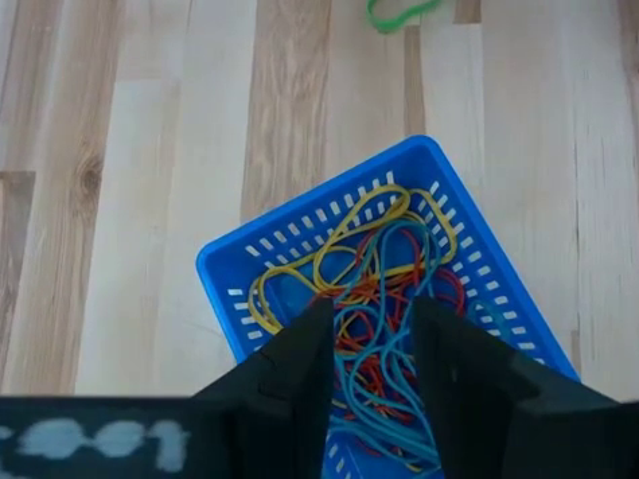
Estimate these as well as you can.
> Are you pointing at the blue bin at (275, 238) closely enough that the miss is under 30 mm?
No.
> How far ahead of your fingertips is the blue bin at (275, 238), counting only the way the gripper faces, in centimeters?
Around 9.0 cm.
